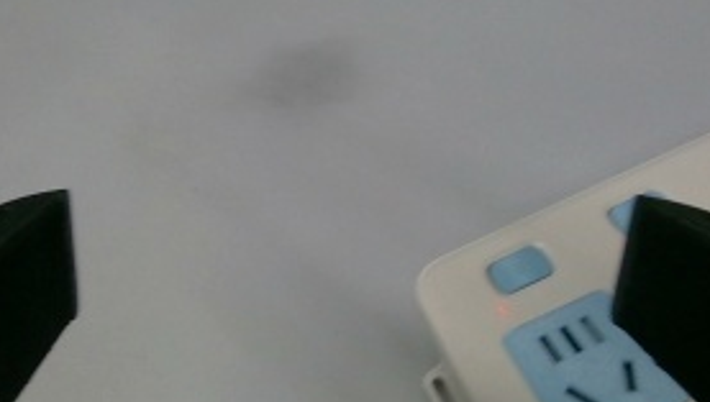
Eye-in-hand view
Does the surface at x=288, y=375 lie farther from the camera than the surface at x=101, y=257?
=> No
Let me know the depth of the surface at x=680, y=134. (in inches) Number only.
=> 9.1
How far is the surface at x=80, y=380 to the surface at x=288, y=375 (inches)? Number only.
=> 3.5
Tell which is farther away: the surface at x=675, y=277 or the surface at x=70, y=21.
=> surface at x=70, y=21
